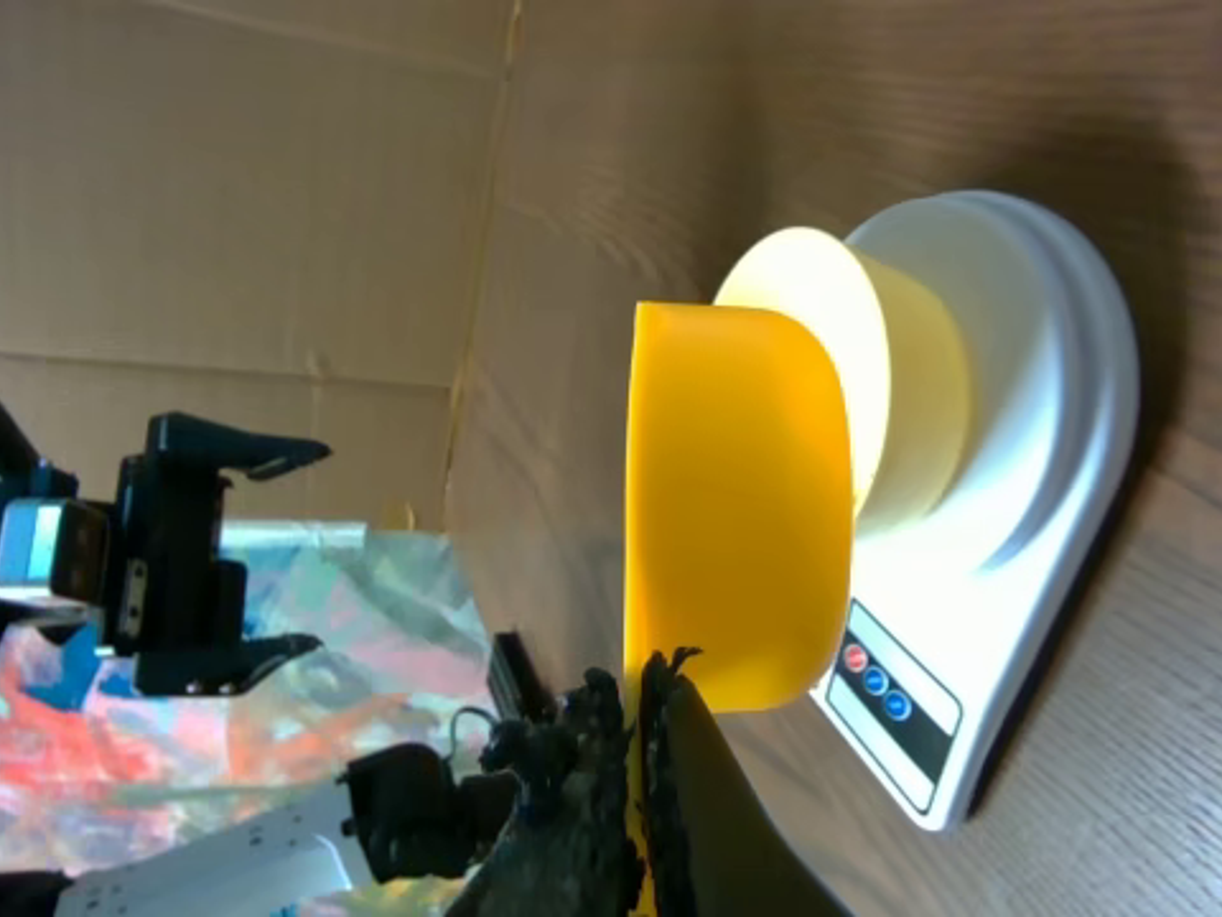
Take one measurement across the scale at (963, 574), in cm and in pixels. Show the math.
Actual size: about 22.4 cm
Opposite edges: (952, 823), (1002, 193)
Size in the image = sqrt((1002 - 952)^2 + (823 - 193)^2) = 632 px
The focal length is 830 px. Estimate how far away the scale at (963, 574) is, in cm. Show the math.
Distance = focal length * actual size / size in the image = 830 * 22.4 / 632 = 29.4 cm
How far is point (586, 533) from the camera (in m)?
0.667
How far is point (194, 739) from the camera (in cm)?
117.9
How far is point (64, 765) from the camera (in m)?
1.128
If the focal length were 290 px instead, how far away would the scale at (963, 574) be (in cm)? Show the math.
Distance = focal length * actual size / size in the image = 290 * 22.4 / 632 = 10.3 cm
